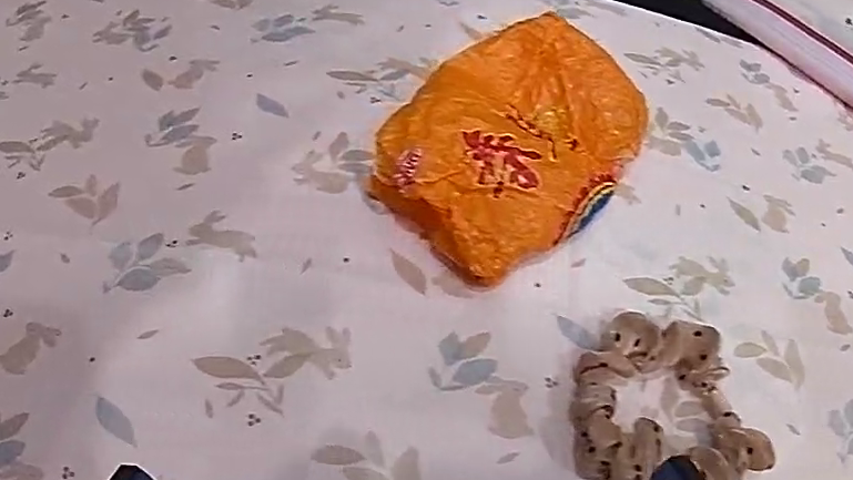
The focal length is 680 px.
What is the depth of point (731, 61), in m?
0.36
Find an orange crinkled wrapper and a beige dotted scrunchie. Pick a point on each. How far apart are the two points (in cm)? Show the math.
Orange crinkled wrapper: pixel (523, 128), depth ≈ 27.3 cm
Beige dotted scrunchie: pixel (633, 348), depth ≈ 23.0 cm
Gap across the image ≈ 9.2 cm
Depth gap = 27.3 − 23.0 = 4.3 cm
Distance = √(gap across the image² + depth gap²) = √(9.2² + 4.3²) = 10.2 cm
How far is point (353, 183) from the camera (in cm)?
27.2
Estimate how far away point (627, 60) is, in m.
0.35
